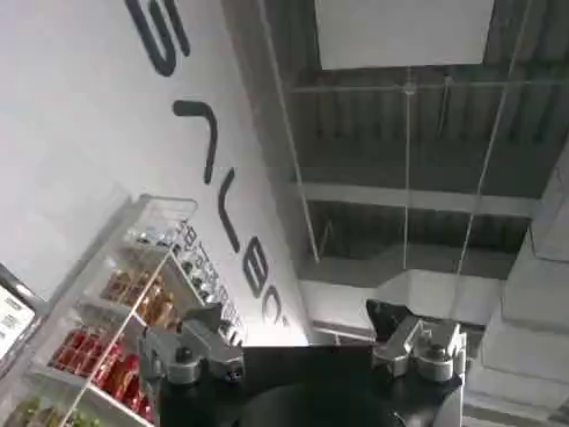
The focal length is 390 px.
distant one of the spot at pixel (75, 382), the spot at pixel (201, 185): The spot at pixel (201, 185).
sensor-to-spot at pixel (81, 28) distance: 1.63 metres.
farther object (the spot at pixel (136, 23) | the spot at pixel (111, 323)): The spot at pixel (136, 23).
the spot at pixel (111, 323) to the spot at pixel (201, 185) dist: 1.28 metres.
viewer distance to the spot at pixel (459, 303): 5.28 metres.
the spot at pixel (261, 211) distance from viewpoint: 3.79 metres.
